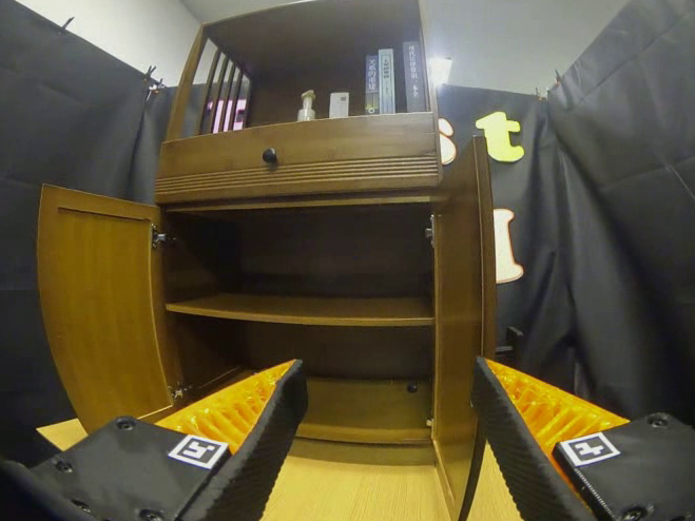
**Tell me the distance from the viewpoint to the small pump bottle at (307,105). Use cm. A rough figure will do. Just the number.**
32

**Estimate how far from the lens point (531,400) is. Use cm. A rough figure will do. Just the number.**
9

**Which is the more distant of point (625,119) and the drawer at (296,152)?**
point (625,119)

